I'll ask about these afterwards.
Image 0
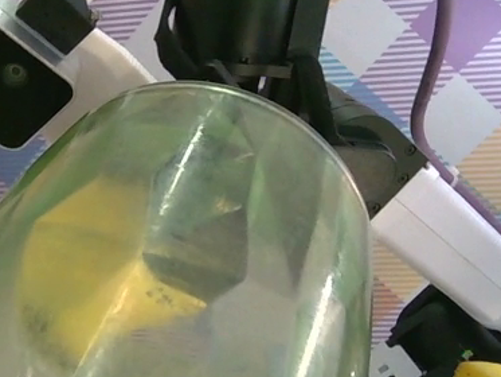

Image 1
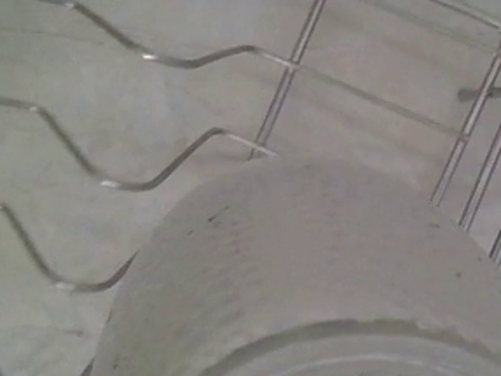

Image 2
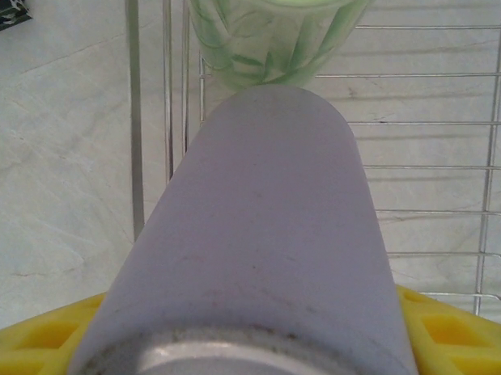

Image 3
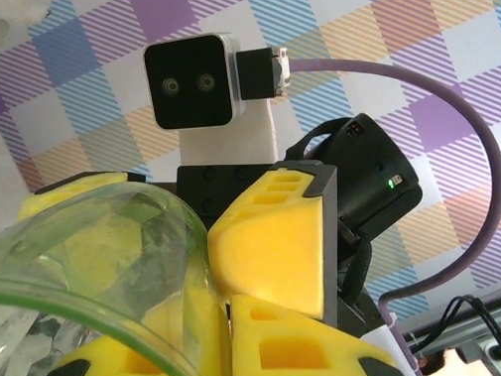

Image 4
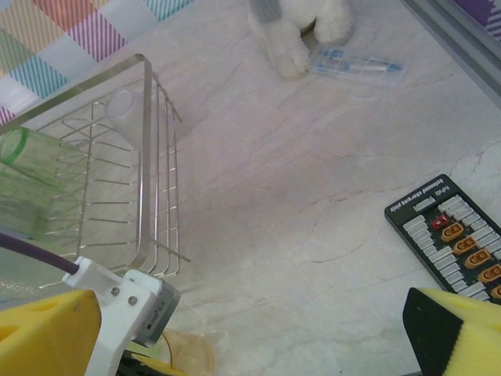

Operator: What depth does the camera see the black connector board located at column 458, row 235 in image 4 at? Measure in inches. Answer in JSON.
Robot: {"result_in": 10.7}
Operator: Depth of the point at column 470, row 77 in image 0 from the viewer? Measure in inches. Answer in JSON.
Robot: {"result_in": 28.2}
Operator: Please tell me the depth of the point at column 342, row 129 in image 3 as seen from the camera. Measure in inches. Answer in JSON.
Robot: {"result_in": 9.8}
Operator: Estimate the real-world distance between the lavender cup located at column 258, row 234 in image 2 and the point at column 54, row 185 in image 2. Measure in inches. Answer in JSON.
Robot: {"result_in": 9.0}
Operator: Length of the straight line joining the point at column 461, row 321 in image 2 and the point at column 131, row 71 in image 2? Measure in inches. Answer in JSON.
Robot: {"result_in": 9.2}
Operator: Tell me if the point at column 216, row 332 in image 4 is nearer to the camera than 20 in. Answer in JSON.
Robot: {"result": true}
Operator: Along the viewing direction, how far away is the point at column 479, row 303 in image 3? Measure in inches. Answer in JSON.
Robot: {"result_in": 21.1}
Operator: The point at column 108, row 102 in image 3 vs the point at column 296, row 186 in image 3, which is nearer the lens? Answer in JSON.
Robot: {"result": "point at column 296, row 186 in image 3"}
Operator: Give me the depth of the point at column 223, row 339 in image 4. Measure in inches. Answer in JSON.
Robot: {"result_in": 13.3}
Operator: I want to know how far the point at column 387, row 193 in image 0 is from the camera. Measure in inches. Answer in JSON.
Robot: {"result_in": 11.9}
